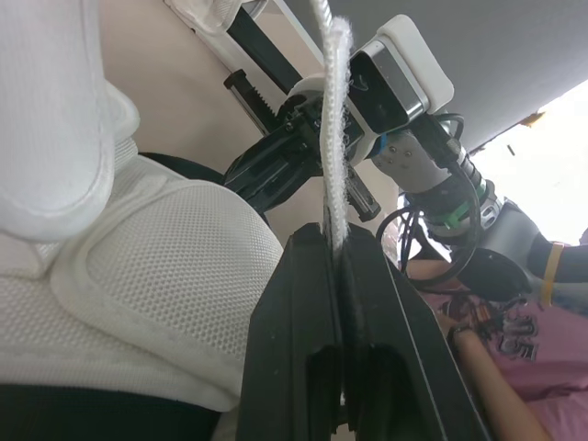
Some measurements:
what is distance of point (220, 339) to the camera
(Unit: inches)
Around 3.2 inches.
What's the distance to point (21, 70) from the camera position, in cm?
6.2 centimetres from the camera.
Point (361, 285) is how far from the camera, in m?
It's roughly 0.063 metres from the lens.
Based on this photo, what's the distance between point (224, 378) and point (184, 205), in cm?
That's roughly 5.4 centimetres.
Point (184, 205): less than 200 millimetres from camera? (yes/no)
yes
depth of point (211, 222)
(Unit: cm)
11.2 centimetres from the camera.
